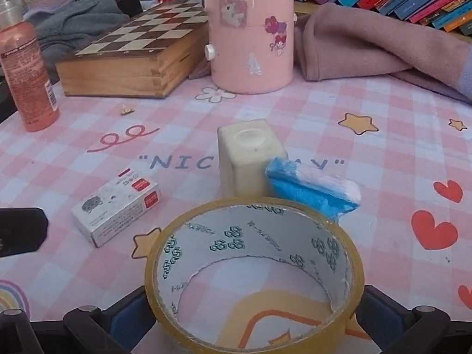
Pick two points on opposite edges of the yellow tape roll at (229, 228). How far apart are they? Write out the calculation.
Real span ≈ 7.5 cm
Edge pixels: (146, 291), (362, 291)
Apparent span = 362 - 146 = 216 px
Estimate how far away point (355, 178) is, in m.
0.235
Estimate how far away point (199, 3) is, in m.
0.454
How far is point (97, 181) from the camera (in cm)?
23.9
